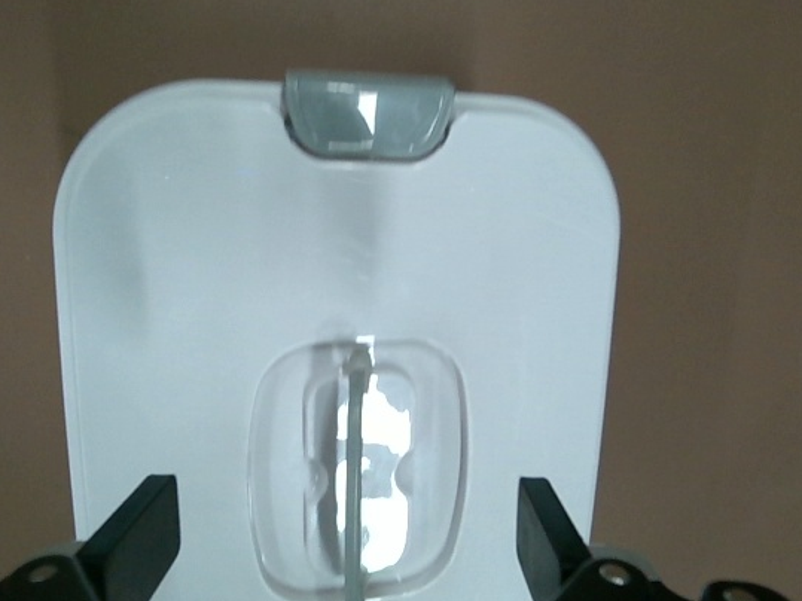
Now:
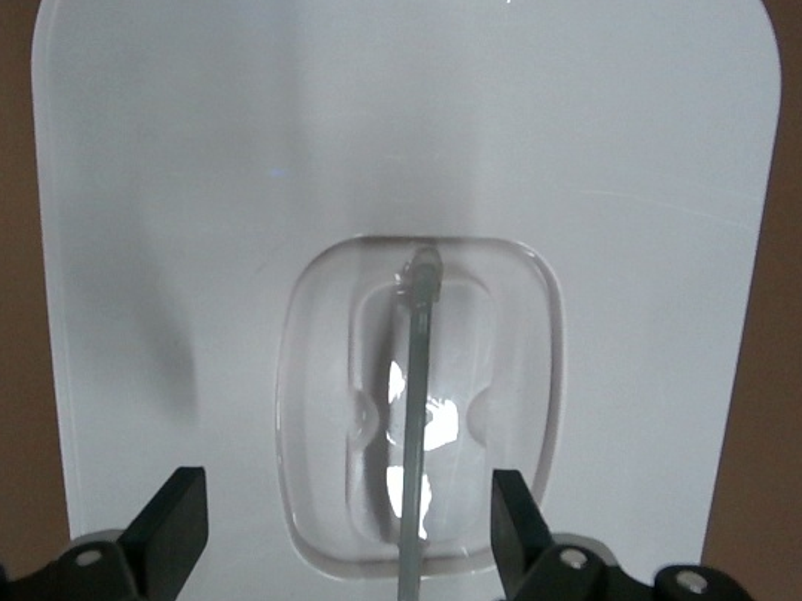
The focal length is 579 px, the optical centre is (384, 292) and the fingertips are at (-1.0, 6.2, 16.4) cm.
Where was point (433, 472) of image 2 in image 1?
[370, 517]
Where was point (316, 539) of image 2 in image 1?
[281, 575]
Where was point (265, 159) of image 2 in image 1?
[236, 289]
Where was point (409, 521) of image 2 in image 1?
[352, 554]
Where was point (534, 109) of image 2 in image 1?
[437, 245]
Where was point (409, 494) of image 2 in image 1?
[351, 534]
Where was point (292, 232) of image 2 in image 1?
[258, 343]
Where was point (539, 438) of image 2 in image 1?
[454, 485]
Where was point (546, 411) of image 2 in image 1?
[459, 464]
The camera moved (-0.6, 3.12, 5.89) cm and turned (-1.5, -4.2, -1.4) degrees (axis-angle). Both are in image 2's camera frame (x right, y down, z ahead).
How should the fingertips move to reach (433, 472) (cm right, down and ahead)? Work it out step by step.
Match in image 1: (370, 517)
Lens distortion: small
Without the rotation = (370, 517) rotated by (1.5, 4.2, 1.4) degrees = (407, 500)
Parallax in y = 500 − 472 = 28 px
Pixels from centre = 500 − 292 = 208 px
Depth = (focal length × move down − pixels from centre × move ahead) ÷ parallax = (579 × 3.12 − 208 × 5.89) ÷ 28 = (1806.48 − 1225.12) ÷ 28 = 581.36 ÷ 28 = 20.8 cm
Right of the camera = (x − centre x) × depth ÷ focal length = (433 − 384) × 20.8 ÷ 579 = 1.8 cm
Down from the camera = (y − centre y) × depth ÷ focal length = (472 − 292) × 20.8 ÷ 579 = 6.5 cm
From the fingertips = (right, down, depth) − fingertips = (1.8, 6.5, 20.8) − (-1.0, 6.2, 16.4) = (2.8, 0.3, 4.4) cm
If I closed now, would that point be between the fingertips? no
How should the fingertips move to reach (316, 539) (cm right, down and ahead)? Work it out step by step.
Match in image 1: (281, 575)
Lens distortion: small
Without the rotation = (281, 575) rotated by (1.5, 4.2, 1.4) degrees = (319, 552)
Parallax in y = 552 − 539 = 13 px
Pixels from centre = 552 − 292 = 260 px
Depth = (focal length × move down − pixels from centre × move ahead) ÷ parallax = (579 × 3.12 − 260 × 5.89) ÷ 13 = (1806.48 − 1531.4) ÷ 13 = 275.08 ÷ 13 = 21.2 cm
Right of the camera = (x − centre x) × depth ÷ focal length = (316 − 384) × 21.2 ÷ 579 = -2.5 cm
Down from the camera = (y − centre y) × depth ÷ focal length = (539 − 292) × 21.2 ÷ 579 = 9.0 cm
From the fingertips = (right, down, depth) − fingertips = (-2.5, 9.0, 21.2) − (-1.0, 6.2, 16.4) = (-1.5, 2.8, 4.8) cm
If I closed now, would that point be between the fingertips? no
